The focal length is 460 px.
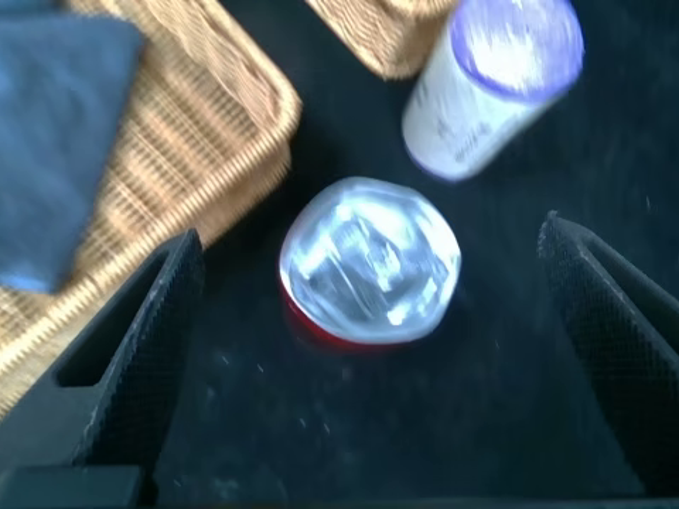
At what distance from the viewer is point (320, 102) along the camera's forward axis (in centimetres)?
31.3

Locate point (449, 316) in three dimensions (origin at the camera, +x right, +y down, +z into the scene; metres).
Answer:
(0.069, 0.039, 0.291)

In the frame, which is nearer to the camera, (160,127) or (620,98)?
(160,127)

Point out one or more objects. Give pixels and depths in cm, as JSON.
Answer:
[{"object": "red soda can", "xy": [368, 265], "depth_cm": 14.3}]

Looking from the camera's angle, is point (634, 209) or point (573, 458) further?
point (634, 209)

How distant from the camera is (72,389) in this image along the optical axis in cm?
7.2

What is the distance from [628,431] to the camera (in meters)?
0.09

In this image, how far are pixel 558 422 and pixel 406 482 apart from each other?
10.4 cm

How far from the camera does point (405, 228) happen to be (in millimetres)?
147

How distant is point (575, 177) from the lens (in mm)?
326

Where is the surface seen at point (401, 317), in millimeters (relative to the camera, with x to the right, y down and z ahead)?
(19, 19, 142)

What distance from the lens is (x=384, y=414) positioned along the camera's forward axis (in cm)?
27.3

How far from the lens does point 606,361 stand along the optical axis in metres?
0.09

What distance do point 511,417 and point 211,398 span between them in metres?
0.18

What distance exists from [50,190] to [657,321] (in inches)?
10.71

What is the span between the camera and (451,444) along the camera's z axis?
0.28m

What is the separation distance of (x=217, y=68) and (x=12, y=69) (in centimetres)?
10.8

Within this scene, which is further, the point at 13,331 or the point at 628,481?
the point at 628,481
